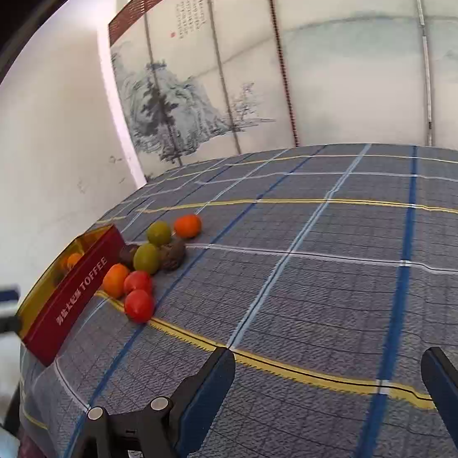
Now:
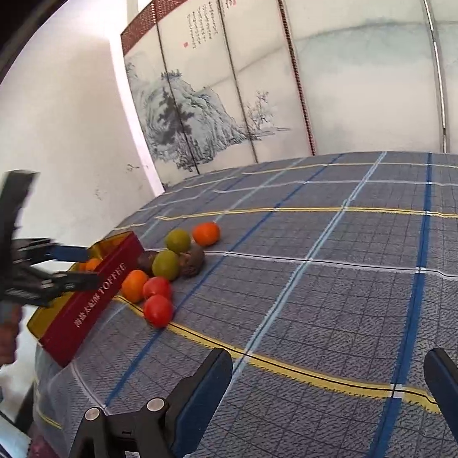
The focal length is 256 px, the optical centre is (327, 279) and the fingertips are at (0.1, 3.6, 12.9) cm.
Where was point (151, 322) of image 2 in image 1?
[133, 318]
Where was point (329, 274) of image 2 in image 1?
[312, 266]
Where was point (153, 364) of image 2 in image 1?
[135, 362]
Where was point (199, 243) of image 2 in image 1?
[180, 235]
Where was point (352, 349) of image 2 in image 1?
[336, 343]
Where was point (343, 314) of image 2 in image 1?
[326, 308]
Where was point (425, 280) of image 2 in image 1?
[410, 273]
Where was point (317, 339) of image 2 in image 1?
[300, 334]
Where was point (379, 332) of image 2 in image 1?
[363, 326]
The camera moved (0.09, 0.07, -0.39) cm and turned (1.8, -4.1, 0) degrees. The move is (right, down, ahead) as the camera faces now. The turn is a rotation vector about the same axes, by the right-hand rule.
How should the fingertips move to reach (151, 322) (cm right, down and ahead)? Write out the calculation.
Same point in image 1: (133, 318)
Lens distortion: too large to triangulate
Depth ≈ 19.0 cm
Right of the camera ≈ -16.0 cm
Down from the camera ≈ 3.9 cm
Offset = (right, down, depth) − fingertips = (-16.0, 3.9, 19.0) − (0.1, 3.6, 12.9) = (-16.1, 0.3, 6.1) cm
Would the fingertips close on that exact spot? no
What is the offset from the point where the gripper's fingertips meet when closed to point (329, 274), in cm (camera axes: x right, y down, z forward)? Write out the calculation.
Same point in image 1: (312, 266)
Lens distortion: small
With the camera's turn undone = (312, 266) rotated by (-1.8, 4.1, 0) degrees = (330, 274)
Shift in x = 330 − 329 = 1 px, too small to triangulate
Depth ≈ 22.2 cm
Right of the camera = (x − centre x) × depth ÷ focal length = (329 − 327) × 22.2 ÷ 256 = 0.2 cm
Down from the camera = (y − centre y) × depth ÷ focal length = (274 − 279) × 22.2 ÷ 256 = -0.4 cm
Offset = (right, down, depth) − fingertips = (0.2, -0.4, 22.2) − (0.1, 3.6, 12.9) = (0.1, -4.0, 9.3) cm
Would the fingertips close on that exact spot? no
